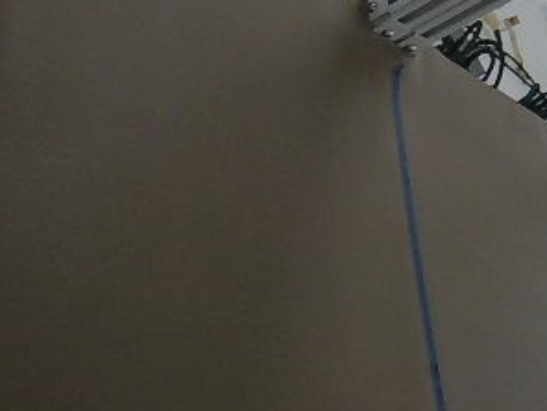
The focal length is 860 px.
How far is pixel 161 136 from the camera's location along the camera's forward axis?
1.698ft

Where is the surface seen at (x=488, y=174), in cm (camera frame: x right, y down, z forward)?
(20.3, -2.9, 80.3)

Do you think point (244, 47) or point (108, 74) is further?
point (244, 47)

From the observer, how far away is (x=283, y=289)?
1.800ft

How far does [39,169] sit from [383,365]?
27.7 cm

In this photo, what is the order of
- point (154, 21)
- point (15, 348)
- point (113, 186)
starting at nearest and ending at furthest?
point (15, 348)
point (113, 186)
point (154, 21)

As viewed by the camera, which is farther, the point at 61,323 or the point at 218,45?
the point at 218,45

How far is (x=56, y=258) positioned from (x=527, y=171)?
0.569 metres

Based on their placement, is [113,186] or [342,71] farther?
[342,71]

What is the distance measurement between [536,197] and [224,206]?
0.441 m

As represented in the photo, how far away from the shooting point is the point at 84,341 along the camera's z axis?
43.3 centimetres

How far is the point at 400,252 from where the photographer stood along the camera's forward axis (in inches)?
25.76

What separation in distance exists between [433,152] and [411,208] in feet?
0.260

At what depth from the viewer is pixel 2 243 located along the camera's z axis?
419 mm

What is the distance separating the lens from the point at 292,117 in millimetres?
614

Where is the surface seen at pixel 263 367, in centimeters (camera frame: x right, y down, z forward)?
(-0.6, 9.6, 51.4)

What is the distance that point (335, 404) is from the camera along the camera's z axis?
1.797 feet

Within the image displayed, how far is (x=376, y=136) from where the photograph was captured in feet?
2.248

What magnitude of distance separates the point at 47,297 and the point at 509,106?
0.599 m

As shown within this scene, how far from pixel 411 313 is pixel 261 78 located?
0.675 ft

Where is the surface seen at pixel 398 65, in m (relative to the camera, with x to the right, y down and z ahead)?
(0.109, -0.122, 0.745)

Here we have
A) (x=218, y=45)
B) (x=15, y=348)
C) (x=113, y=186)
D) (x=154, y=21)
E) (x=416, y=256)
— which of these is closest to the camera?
(x=15, y=348)

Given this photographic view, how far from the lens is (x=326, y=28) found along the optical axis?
684mm
